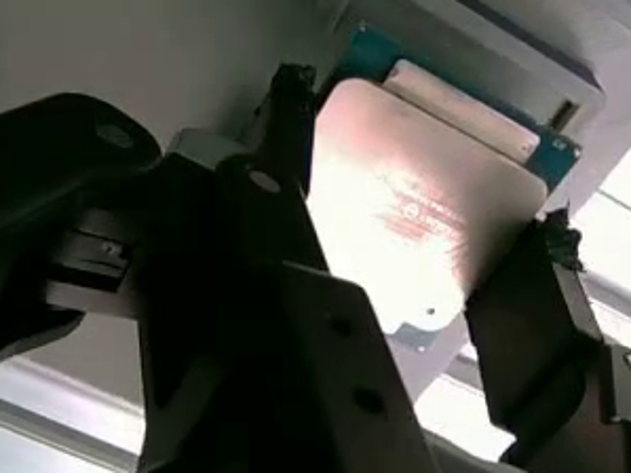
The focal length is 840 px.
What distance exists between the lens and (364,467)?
0.070 meters

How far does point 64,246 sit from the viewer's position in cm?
10.1

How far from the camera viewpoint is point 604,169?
181mm

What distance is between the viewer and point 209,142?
4.86 inches

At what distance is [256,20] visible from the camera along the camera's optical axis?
0.169 meters

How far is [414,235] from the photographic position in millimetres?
148

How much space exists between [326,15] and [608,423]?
91 millimetres

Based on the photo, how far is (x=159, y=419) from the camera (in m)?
0.099

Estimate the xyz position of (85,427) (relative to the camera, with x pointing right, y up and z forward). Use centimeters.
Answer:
(-6.6, -5.5, 24.2)

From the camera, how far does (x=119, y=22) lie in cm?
17.1

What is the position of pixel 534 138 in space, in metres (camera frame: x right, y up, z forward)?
(0.037, 0.016, 0.140)

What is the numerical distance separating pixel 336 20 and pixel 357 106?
2.8 centimetres

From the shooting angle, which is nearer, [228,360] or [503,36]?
[228,360]

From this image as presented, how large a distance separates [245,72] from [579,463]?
107 millimetres

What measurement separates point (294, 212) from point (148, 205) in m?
0.018

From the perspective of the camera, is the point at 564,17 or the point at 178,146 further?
the point at 564,17

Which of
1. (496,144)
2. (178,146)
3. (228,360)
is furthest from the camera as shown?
(496,144)

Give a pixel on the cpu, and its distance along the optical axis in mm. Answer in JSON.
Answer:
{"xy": [425, 195], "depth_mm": 144}
